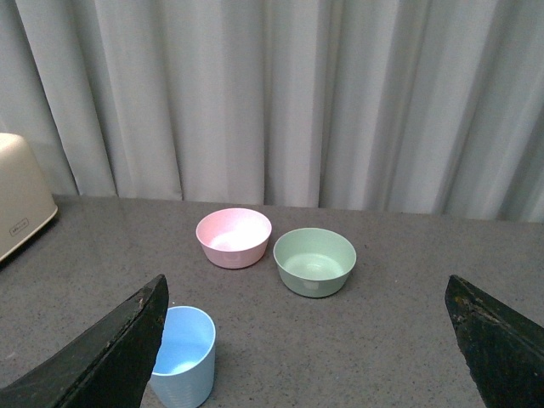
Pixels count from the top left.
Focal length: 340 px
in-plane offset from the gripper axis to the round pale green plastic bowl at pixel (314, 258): 0.06 m to the right; 0.27 m down.
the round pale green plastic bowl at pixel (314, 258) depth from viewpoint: 0.54 m.
